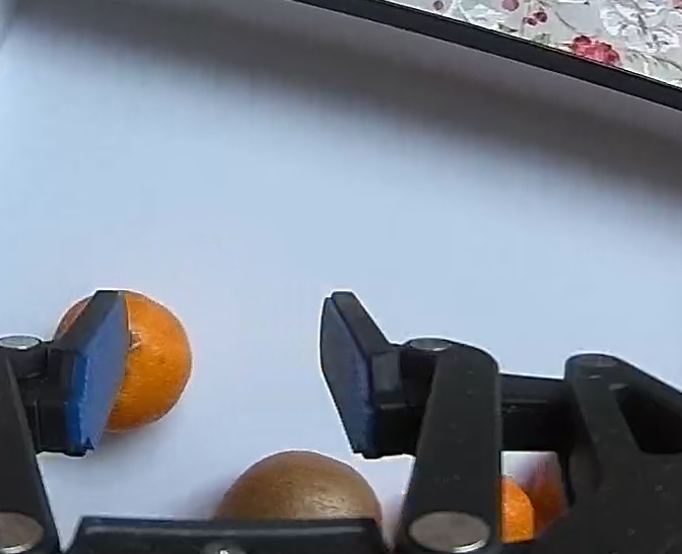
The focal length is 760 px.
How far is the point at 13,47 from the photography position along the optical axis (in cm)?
25.2

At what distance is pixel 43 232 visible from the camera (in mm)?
244

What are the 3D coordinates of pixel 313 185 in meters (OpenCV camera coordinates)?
(-0.009, -0.031, 0.255)

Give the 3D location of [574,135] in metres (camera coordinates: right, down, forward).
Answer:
(0.086, -0.048, 0.264)

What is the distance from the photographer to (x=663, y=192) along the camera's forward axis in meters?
0.266

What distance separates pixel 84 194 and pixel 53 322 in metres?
0.045

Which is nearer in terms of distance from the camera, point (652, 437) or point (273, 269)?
point (652, 437)

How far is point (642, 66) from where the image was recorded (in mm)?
281

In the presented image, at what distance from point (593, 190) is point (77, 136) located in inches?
7.27

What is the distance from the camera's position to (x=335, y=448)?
0.242m

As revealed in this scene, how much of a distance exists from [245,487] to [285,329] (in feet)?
0.190

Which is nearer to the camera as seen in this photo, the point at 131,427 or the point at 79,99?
the point at 131,427

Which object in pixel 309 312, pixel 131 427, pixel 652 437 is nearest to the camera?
pixel 652 437

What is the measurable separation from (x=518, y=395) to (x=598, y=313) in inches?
6.60

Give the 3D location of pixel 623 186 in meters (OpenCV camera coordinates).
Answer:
(0.104, -0.030, 0.265)

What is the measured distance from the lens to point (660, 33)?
0.286 m

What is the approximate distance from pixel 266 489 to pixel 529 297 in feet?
0.361

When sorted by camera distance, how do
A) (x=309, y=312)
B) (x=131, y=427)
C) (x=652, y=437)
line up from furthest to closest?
(x=309, y=312)
(x=131, y=427)
(x=652, y=437)

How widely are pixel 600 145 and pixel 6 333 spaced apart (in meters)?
0.219

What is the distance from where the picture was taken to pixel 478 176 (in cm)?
26.1

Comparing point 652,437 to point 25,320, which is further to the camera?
point 25,320

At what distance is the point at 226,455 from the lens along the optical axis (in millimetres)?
238

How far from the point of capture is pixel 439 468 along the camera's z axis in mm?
78
